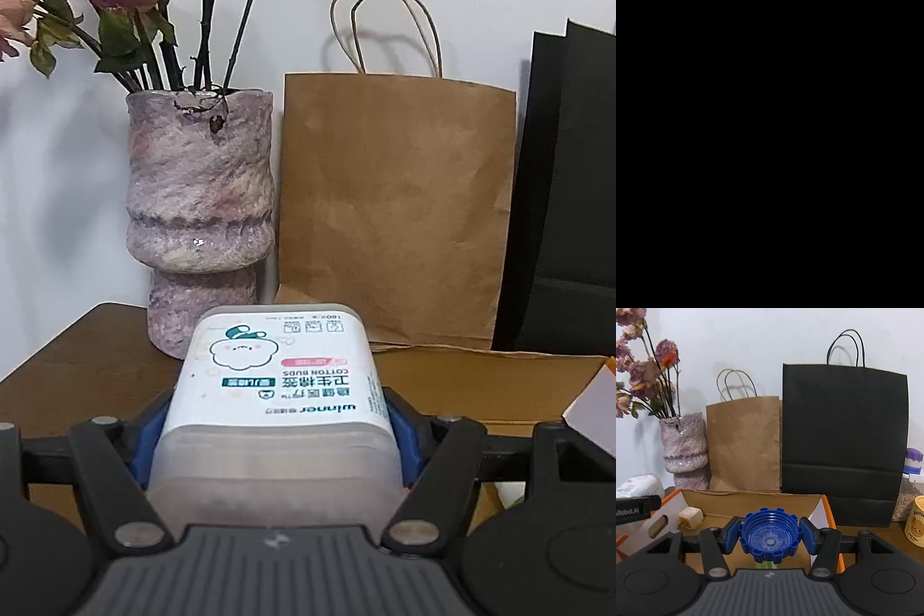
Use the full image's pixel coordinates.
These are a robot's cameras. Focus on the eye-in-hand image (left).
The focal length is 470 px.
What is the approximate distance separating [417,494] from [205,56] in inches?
12.84

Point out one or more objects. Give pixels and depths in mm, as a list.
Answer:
- white plastic cotton-bud box (282, 391): 121 mm

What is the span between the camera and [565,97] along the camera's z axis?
0.282 m

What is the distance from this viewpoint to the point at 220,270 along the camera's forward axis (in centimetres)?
37.7

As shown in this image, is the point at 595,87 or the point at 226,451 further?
the point at 595,87

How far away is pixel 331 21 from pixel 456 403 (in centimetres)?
35.6

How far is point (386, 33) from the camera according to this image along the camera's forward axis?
1.239 feet

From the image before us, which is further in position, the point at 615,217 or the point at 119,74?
the point at 119,74

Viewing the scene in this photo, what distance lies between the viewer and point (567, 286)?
1.091ft

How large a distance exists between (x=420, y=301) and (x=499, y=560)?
35.3 centimetres

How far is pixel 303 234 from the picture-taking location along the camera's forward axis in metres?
0.420

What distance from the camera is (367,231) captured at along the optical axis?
394 mm

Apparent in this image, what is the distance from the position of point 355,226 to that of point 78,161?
1.115 ft

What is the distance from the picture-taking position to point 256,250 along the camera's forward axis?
38.9 cm

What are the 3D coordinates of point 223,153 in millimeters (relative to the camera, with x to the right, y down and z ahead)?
(-64, -117, 339)

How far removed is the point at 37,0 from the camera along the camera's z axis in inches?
10.45

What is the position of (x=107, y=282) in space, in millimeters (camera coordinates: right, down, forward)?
(-247, -31, 545)

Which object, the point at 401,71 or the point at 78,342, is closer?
the point at 401,71
